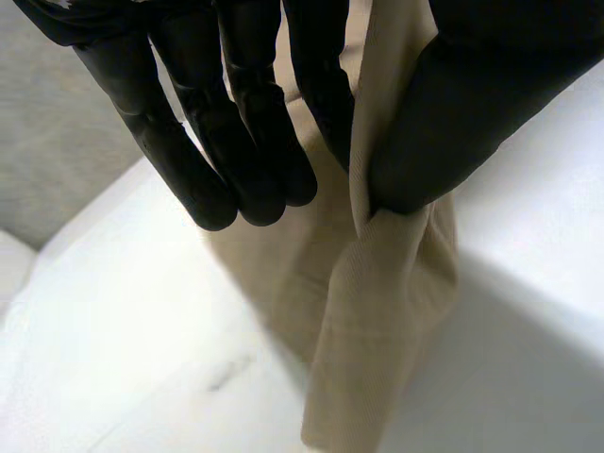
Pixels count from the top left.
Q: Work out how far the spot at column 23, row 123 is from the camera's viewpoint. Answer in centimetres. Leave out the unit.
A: 57
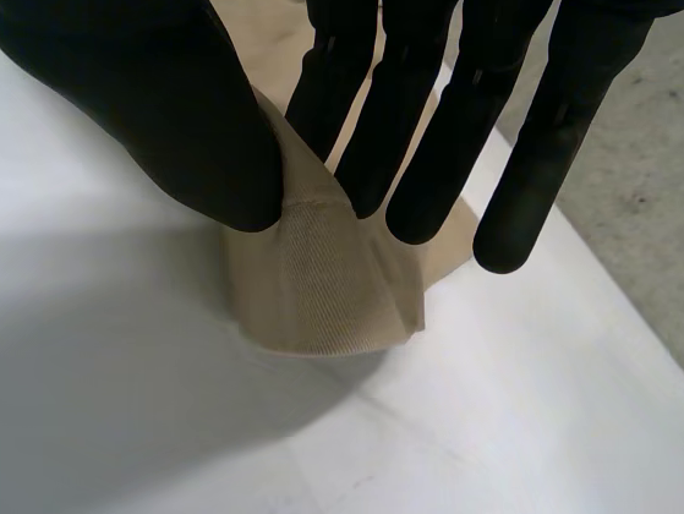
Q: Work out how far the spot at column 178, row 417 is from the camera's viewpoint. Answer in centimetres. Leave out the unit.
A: 13
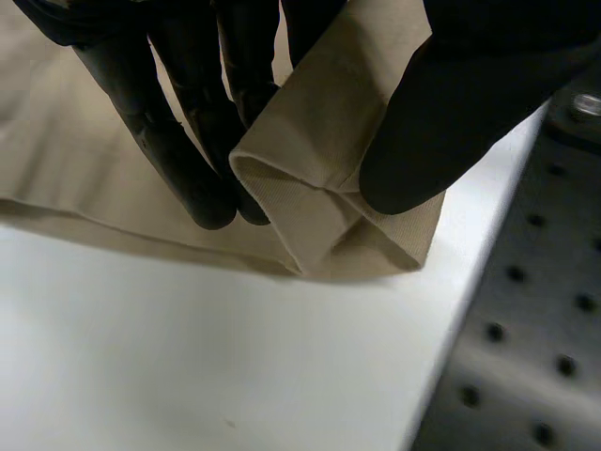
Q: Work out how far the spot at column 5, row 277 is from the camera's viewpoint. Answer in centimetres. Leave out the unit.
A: 22
